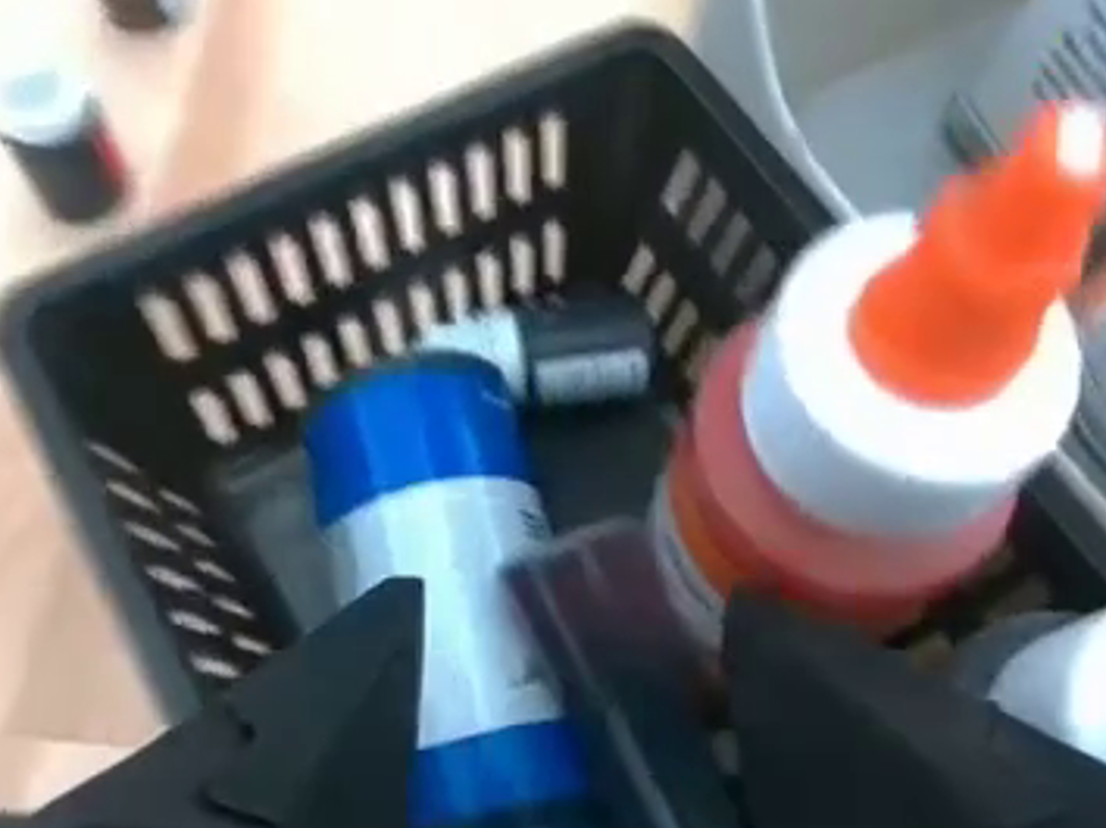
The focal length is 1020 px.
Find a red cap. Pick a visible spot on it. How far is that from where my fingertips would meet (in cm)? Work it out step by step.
Where the fingertips would meet: pixel (596, 617), depth ≈ 10.9 cm
Red cap: pixel (954, 307), depth ≈ 7.8 cm
Ahead = object depth - fingertip depth = 7.8 - 10.9 = -3.1 cm
Right of the fingertips ≈ 2.5 cm
Down from the fingertips ≈ -2.9 cm
Distance = √(ahead² + right² + down²) = √((-3.1)² + 2.5² + (-2.9)²) = 4.9 cm
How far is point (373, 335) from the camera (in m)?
0.173
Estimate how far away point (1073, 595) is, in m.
0.134
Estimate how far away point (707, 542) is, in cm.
10.8
